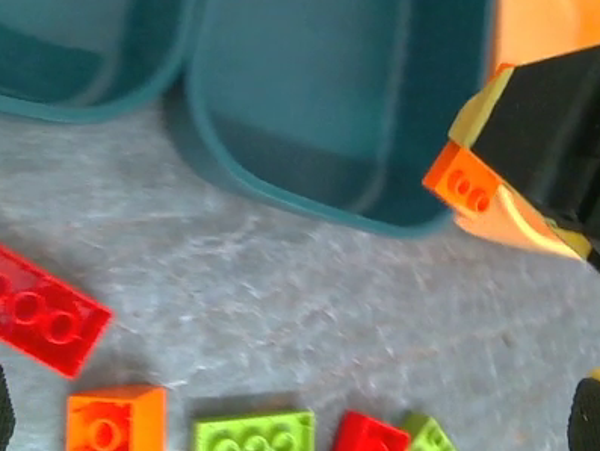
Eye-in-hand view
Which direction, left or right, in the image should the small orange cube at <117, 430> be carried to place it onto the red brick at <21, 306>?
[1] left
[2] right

[1]

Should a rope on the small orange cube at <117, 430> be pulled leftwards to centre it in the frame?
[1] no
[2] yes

[1]

